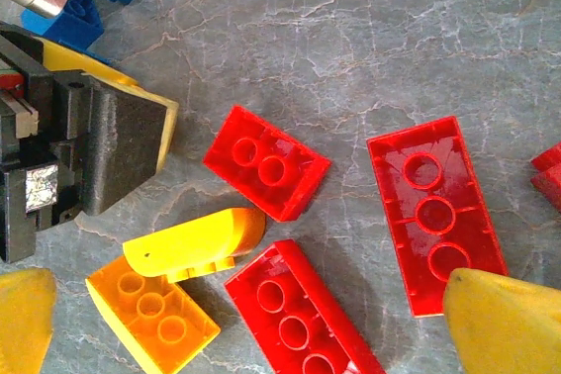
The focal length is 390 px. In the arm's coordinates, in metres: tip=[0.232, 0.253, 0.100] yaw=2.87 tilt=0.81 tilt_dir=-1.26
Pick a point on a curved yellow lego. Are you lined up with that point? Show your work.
Curved yellow lego: at (196, 244)
Spot straight below the gripper: (348, 258)
Offset right in the picture ~ -0.056 m
Offset up in the picture ~ 0.006 m
Picture right, in the arm's axes = (cos(yaw), sin(yaw)) = (cos(2.87), sin(2.87)) = (-0.963, 0.268)
Picture up, in the arm's axes = (-sin(yaw), cos(yaw)) = (-0.268, -0.963)
Move = offset right * picture right + offset up * picture up = -0.056 * (-0.963, 0.268) + 0.006 * (-0.268, -0.963) = (0.052, -0.021) m
Goal = tip + move = (0.232, 0.253) + (0.052, -0.021) = (0.284, 0.232) m
Length of the move = sqrt(0.052**2 + (-0.021)**2) = 0.056 m
Lined up (within 0.02 m)? 0.056 >= 0.02, so no
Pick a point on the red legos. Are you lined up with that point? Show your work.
Red legos: at (300, 319)
Spot straight below the gripper: (348, 258)
Offset right in the picture ~ -0.014 m
Offset up in the picture ~ -0.021 m
Picture right, in the arm's axes = (cos(yaw), sin(yaw)) = (cos(2.87), sin(2.87)) = (-0.963, 0.268)
Picture up, in the arm's axes = (-sin(yaw), cos(yaw)) = (-0.268, -0.963)
Move = offset right * picture right + offset up * picture up = -0.014 * (-0.963, 0.268) + (-0.021) * (-0.268, -0.963) = (0.019, 0.016) m
Goal = tip + move = (0.232, 0.253) + (0.019, 0.016) = (0.251, 0.269) m
Length of the move = sqrt(0.019**2 + 0.016**2) = 0.025 m
Lined up (within 0.02 m)? 0.025 >= 0.02, so no
